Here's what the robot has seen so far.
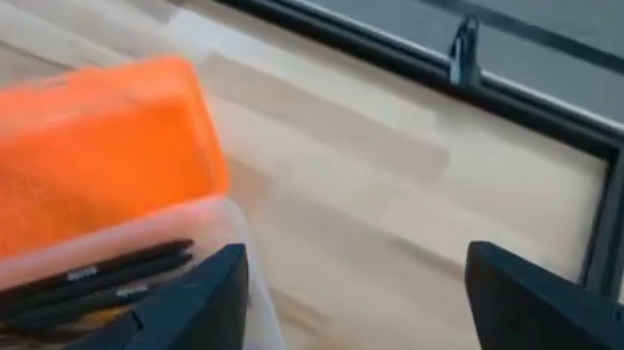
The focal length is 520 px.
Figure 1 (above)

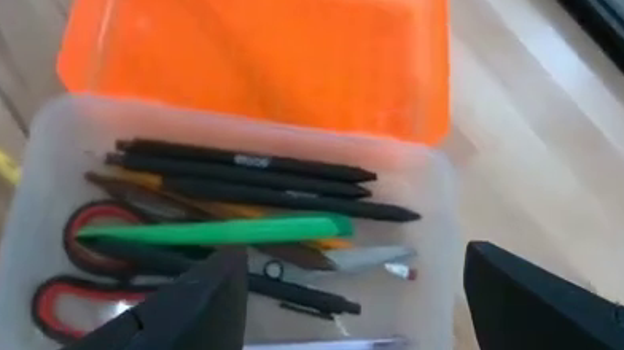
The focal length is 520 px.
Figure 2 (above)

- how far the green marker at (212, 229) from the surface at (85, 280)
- 2.6 inches
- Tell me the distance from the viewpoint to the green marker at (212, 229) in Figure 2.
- I'd estimate 10.5 inches.
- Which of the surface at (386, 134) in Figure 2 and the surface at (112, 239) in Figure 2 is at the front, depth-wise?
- The closer one is the surface at (112, 239) in Figure 2.
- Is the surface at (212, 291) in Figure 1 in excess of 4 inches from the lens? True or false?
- False.
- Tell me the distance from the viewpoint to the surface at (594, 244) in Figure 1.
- Approximately 14.6 inches.
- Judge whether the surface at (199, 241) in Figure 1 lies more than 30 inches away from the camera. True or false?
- False.
